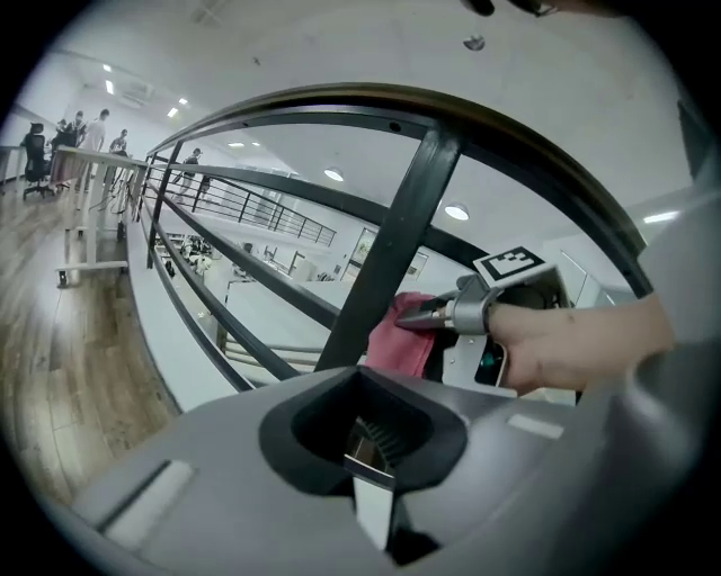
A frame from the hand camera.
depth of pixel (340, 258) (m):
7.72
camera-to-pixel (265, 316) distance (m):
2.16
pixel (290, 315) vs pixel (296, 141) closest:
pixel (290, 315)
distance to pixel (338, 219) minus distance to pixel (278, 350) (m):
5.55
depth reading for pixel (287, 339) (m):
2.05
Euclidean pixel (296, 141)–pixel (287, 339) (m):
4.53
